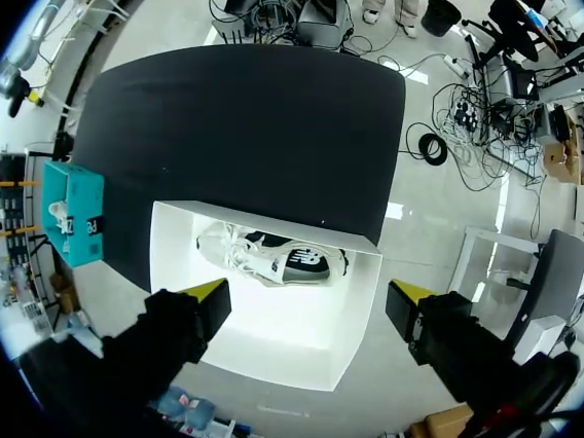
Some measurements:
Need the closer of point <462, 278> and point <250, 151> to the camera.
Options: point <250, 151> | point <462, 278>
point <250, 151>
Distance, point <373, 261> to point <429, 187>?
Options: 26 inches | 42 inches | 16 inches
42 inches
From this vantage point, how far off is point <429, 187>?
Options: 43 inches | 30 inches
43 inches
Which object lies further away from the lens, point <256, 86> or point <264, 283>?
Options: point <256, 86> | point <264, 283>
point <256, 86>
